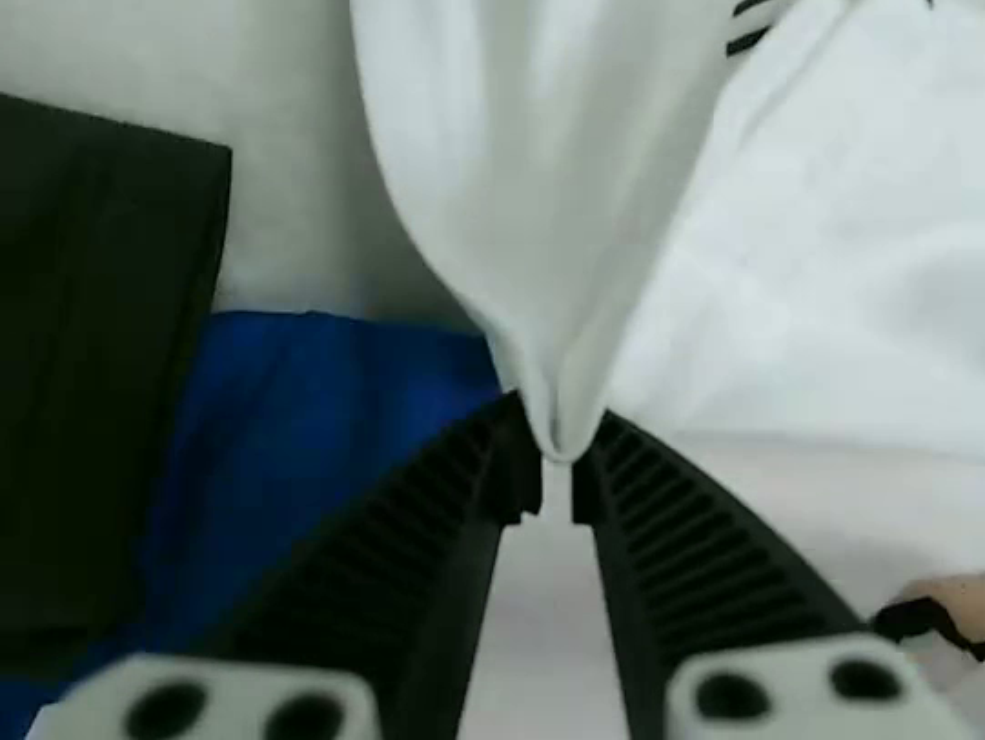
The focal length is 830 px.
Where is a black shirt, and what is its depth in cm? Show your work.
Pixel: (101, 374)
Opposite edges: (115, 123), (115, 622)
Size in the image = 622 − 123 = 499 px
True size ≈ 8.1 cm
Depth = focal length × true size ÷ size in the image = 830 × 8.1 ÷ 499 = 13.5 cm
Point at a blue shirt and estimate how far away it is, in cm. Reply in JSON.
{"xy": [292, 447], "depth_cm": 14.7}
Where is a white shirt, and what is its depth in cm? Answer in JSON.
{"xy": [601, 175], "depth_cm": 13.6}
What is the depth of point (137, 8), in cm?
13.6
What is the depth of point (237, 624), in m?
0.09
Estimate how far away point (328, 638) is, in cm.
8.3
